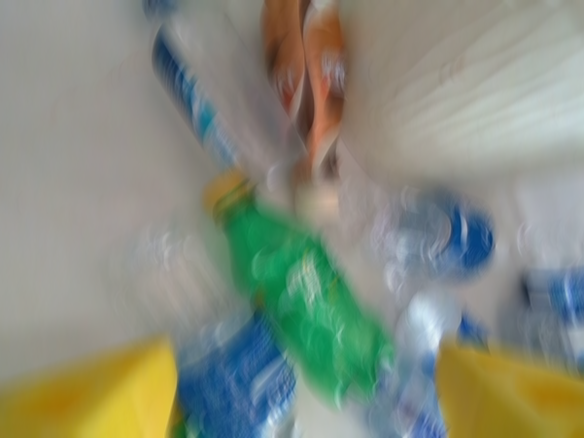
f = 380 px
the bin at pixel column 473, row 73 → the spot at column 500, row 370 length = 19 cm
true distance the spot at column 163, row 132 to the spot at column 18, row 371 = 16 cm
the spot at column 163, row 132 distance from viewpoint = 26 cm
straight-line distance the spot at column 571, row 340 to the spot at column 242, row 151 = 34 cm
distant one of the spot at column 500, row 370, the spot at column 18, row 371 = The spot at column 18, row 371
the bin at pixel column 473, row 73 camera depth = 21 cm
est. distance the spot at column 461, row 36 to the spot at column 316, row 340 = 19 cm
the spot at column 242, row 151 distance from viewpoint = 23 cm
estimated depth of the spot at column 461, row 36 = 21 cm
